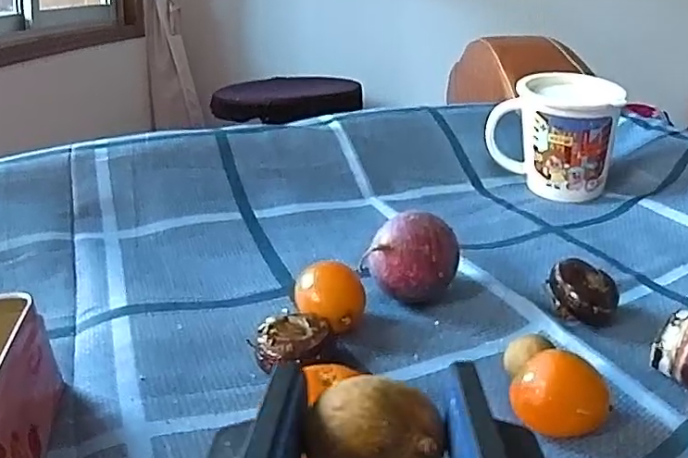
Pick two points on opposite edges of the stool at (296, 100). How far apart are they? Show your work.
True size ≈ 58.3 cm
Edge pixels: (211, 100), (362, 100)
Apparent size = 362 - 211 = 151 px
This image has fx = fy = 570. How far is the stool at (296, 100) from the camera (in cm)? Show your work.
Distance from the camera = focal length × true size / apparent size = 570 × 58.3 / 151 = 220.1 cm
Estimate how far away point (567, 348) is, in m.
0.27
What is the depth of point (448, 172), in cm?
50.1
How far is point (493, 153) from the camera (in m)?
0.51
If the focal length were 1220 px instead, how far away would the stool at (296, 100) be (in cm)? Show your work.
Distance from the camera = focal length × true size / apparent size = 1220 × 58.3 / 151 = 471.0 cm
